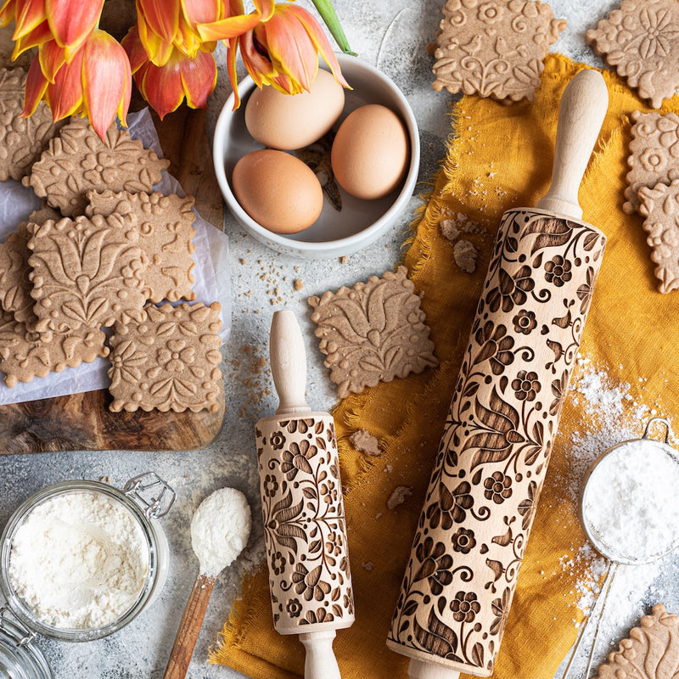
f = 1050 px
Does a 0.9 in opening suffice to grasp the large engraved rolling pin at 502,418 across its width? Reply YES or NO.
NO.
How long does the square embossed cookie at 92,165 measure from end to end?
3.3 in.
Would a ruler show the white ceramic bowl at 330,220 as wider than 10 in? Reply YES or NO.
NO.
how wide the square embossed cookie at 92,165 is?
2.1 in.
Please tell me how long the brown egg at 294,113 is.
2.2 in.
